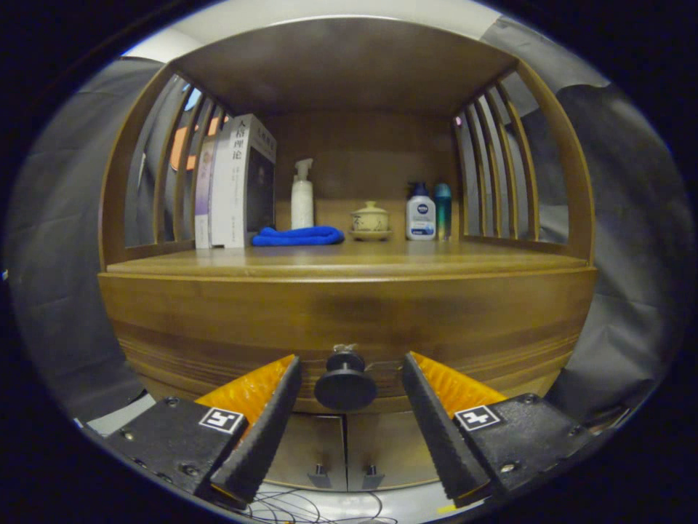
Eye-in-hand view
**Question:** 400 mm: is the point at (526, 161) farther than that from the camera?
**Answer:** No.

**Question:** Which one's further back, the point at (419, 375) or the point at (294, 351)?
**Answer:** The point at (294, 351) is further away.

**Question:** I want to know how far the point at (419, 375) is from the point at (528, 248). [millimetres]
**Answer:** I get 287 mm.

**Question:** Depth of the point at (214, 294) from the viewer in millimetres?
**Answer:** I'd estimate 152 mm.

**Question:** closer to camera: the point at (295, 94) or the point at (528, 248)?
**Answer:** The point at (528, 248) sits closer.

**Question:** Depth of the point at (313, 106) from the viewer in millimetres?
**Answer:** 431 mm.

